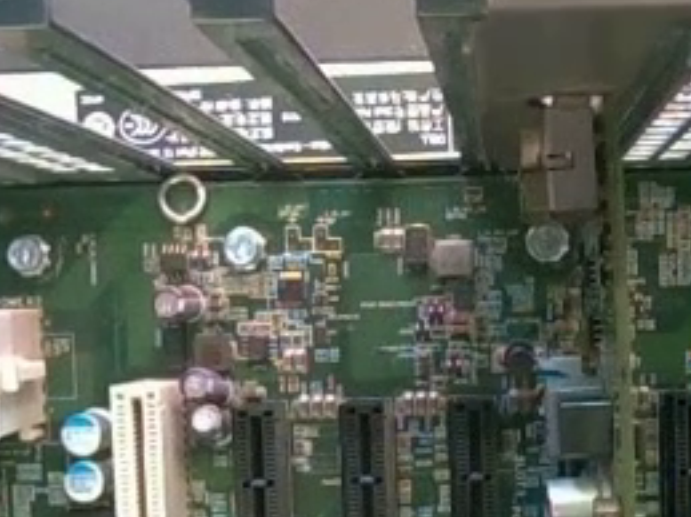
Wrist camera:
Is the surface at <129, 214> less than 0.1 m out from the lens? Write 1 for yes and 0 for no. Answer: 0
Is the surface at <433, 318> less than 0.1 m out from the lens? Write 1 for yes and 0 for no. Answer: 0
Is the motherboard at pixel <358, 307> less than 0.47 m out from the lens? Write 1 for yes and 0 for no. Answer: 1
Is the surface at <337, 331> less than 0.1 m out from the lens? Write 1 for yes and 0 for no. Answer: 0
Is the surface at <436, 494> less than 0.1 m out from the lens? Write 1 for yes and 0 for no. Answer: 0
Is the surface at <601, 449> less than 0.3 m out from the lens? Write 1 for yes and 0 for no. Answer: 1
